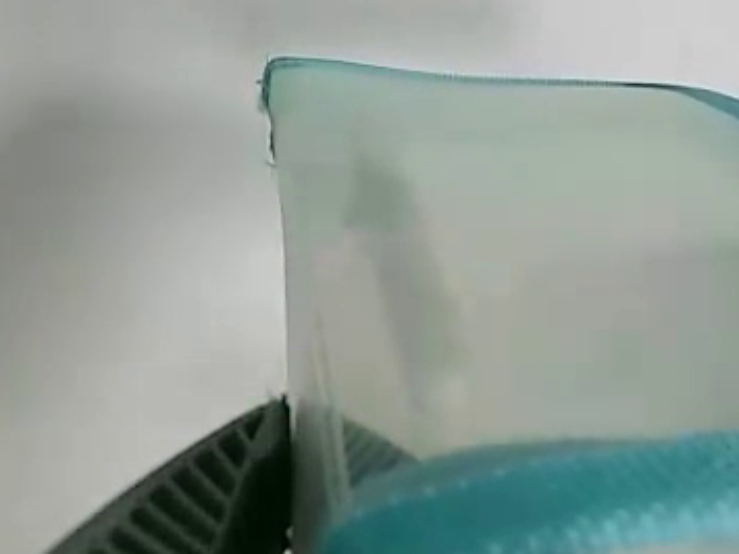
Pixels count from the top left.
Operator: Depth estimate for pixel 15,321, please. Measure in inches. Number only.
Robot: 12.8
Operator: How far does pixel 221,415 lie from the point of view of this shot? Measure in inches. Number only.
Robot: 12.9
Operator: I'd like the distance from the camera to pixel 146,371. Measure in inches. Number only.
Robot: 12.9
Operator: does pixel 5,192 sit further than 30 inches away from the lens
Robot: No
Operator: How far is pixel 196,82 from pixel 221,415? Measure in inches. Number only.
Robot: 5.0
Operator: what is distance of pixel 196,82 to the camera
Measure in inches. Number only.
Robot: 14.0
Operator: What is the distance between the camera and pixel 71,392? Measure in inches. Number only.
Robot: 12.7
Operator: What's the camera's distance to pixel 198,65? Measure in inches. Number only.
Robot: 14.0
